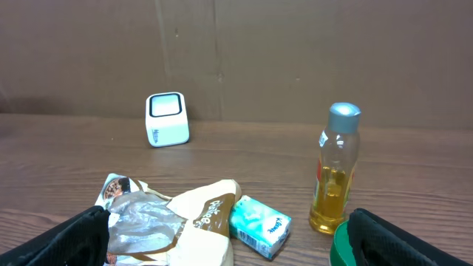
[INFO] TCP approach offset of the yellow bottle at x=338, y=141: 16.2 centimeters.
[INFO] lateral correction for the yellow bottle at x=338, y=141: Right.
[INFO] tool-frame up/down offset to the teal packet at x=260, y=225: 15.5 centimeters down.
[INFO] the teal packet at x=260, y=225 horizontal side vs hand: Right.
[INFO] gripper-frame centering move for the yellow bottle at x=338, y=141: 11.3 centimeters to the right and 4.7 centimeters down.
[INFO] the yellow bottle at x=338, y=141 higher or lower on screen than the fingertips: Higher.
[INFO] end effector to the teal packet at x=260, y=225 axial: 14.7 centimeters.
